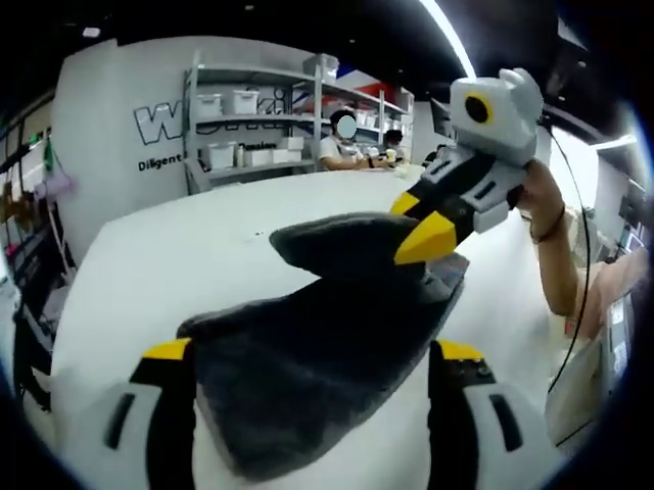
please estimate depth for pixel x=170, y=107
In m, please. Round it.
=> around 1.54m
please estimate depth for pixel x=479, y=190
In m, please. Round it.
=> around 0.12m
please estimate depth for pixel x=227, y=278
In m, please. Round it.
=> around 0.31m
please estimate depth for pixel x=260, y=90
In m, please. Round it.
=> around 2.23m
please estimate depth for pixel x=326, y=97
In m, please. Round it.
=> around 3.02m
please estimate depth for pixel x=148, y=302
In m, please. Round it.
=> around 0.24m
